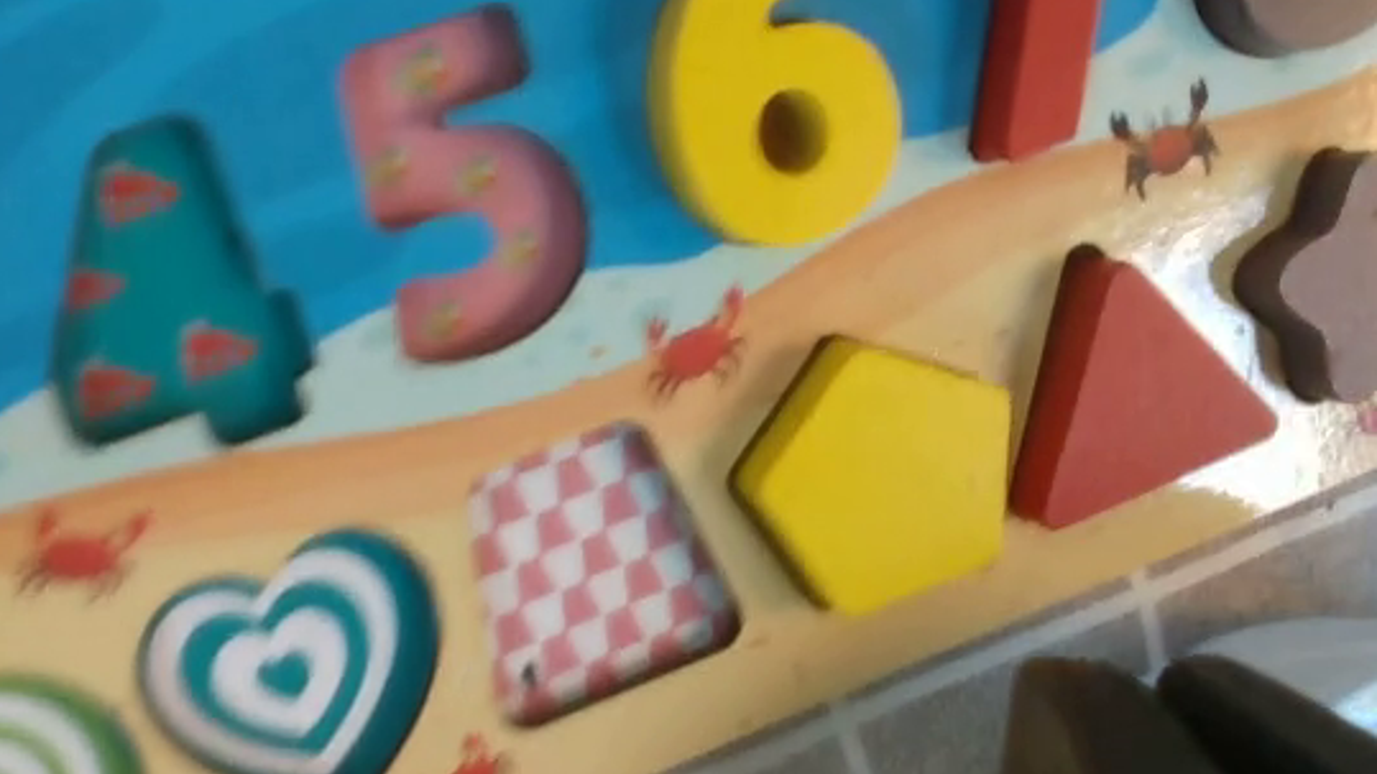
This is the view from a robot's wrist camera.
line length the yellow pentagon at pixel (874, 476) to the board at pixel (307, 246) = 0.077 m.
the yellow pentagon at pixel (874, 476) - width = 0.035 m.
